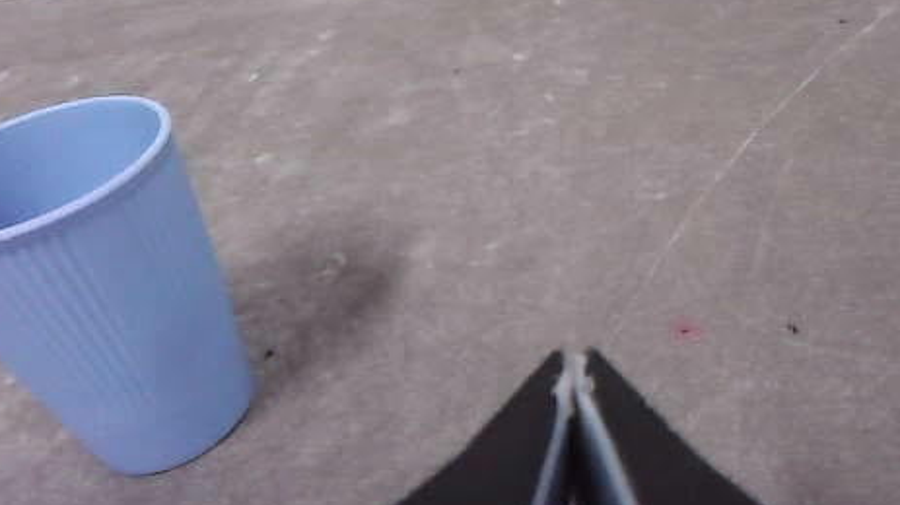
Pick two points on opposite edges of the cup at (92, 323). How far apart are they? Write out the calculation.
Physical span ≈ 12.1 cm
Endpoints: (23, 116), (143, 475)
Apparent span = √((143 − 23)² + (475 − 116)²) = 379 px
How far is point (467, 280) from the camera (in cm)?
34.6
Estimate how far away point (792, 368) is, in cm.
28.0
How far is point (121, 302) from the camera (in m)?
0.239
